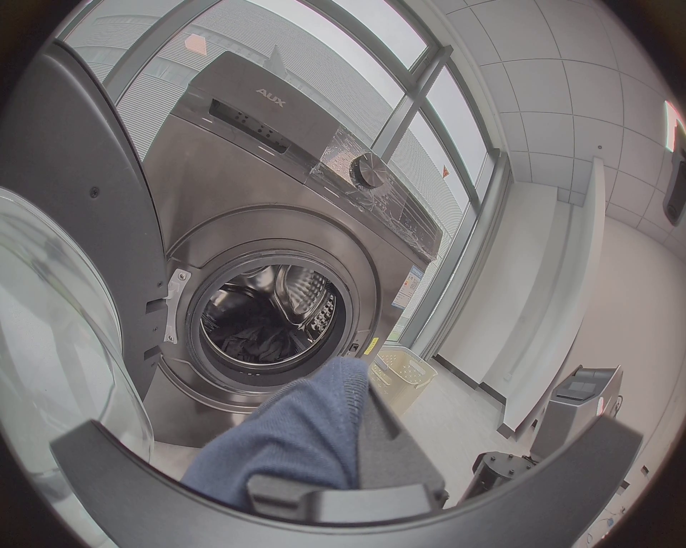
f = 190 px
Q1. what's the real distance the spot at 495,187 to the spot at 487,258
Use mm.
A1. That's roughly 942 mm.

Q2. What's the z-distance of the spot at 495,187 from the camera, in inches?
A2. The depth is 71.2 in.

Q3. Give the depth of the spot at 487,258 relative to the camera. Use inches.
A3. Its depth is about 81.3 in.

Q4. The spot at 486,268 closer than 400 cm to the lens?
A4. Yep.

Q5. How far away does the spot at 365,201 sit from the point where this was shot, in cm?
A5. 30.0 cm.

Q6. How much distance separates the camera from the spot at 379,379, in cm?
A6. The camera is 68.6 cm from the spot at 379,379.

